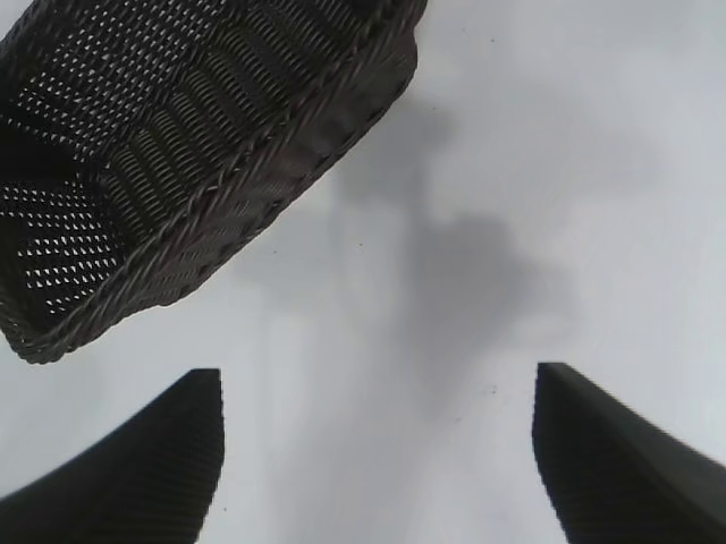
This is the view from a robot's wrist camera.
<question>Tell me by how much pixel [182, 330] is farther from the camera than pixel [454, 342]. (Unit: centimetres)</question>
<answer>roughly 6.1 centimetres</answer>
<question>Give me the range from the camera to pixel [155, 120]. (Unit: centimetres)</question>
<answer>roughly 37.9 centimetres</answer>
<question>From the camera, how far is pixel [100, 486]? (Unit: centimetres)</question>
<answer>roughly 7.7 centimetres</answer>
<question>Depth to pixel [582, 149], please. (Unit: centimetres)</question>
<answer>roughly 29.6 centimetres</answer>
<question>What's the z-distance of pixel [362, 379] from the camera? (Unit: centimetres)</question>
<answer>roughly 30.9 centimetres</answer>
